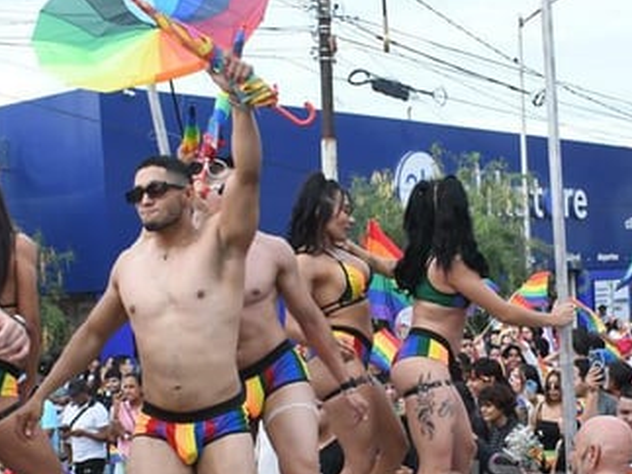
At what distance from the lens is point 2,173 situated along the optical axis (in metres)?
21.2

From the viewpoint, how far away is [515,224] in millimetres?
22561

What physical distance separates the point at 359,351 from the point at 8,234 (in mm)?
1807

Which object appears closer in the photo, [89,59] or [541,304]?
[89,59]

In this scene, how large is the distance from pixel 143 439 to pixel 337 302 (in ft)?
5.96

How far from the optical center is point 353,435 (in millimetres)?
5684

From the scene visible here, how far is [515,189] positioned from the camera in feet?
77.2

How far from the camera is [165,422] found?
425cm

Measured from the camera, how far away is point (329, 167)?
16967mm

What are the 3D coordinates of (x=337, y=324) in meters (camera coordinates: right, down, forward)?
(0.10, 0.42, 5.94)

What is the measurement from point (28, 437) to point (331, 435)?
2.00 metres

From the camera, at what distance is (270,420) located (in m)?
4.86

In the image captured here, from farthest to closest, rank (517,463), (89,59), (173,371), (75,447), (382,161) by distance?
(382,161), (75,447), (517,463), (89,59), (173,371)

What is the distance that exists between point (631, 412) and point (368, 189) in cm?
1575

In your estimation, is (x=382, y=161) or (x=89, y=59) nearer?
(x=89, y=59)

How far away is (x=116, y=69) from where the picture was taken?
508cm

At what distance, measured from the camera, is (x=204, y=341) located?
14.0 feet

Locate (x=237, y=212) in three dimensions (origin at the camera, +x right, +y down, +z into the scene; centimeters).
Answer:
(-26, -8, 416)

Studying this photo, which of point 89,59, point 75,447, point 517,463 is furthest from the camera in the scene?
point 75,447

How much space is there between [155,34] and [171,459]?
1.82 metres

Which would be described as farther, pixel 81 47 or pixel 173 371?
pixel 81 47

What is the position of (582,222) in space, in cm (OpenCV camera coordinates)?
(628, -36, 2886)

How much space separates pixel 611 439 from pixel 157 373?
1.60 m
